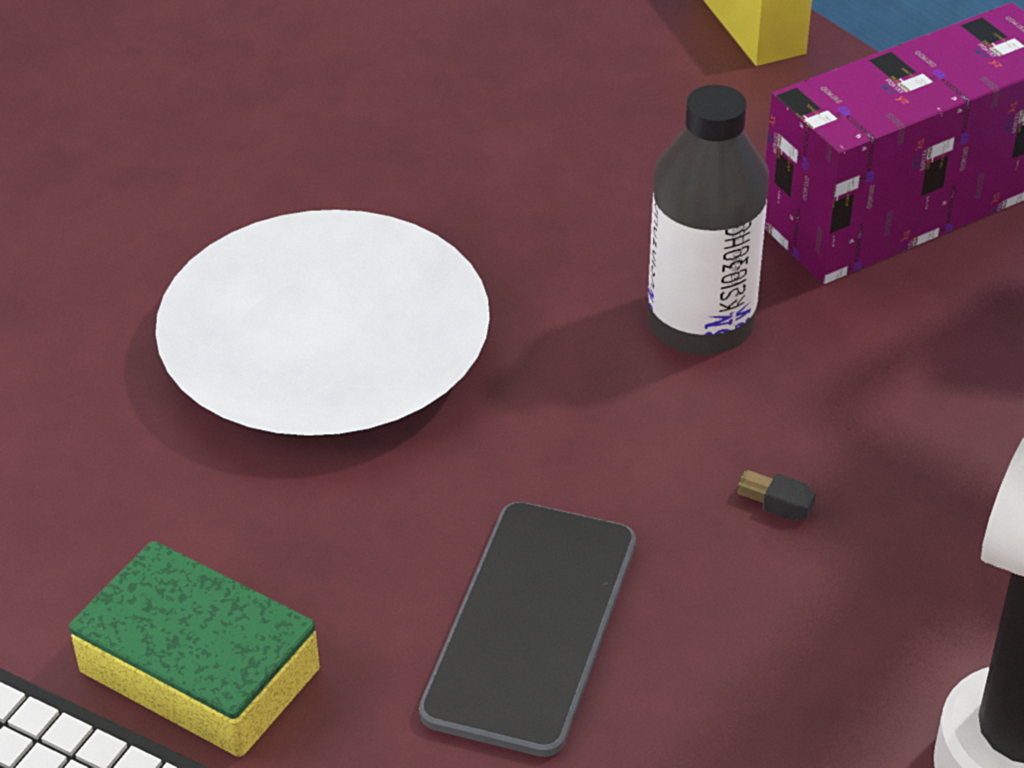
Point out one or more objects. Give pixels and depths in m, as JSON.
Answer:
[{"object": "phone", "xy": [529, 629], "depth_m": 1.026}, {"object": "box", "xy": [899, 145], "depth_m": 1.170}]

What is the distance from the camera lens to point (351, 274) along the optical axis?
1213mm

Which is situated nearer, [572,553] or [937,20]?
[572,553]

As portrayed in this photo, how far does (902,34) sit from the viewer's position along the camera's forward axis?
5.678 ft

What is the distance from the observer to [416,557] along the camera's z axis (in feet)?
3.510

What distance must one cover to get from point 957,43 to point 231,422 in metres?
0.455

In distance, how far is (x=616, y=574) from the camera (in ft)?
3.445

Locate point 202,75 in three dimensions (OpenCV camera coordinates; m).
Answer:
(-0.193, -0.193, 1.358)

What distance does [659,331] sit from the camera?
117.7 cm

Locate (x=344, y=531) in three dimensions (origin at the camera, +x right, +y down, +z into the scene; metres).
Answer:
(-0.083, 0.073, 1.083)

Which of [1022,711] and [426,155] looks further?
[426,155]

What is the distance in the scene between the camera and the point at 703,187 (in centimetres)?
109.9

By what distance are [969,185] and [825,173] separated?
0.108m

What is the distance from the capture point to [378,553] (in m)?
1.072

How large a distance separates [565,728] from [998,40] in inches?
19.15

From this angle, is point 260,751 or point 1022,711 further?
point 260,751

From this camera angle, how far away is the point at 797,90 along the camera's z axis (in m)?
1.185

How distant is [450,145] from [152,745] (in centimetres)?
46.8
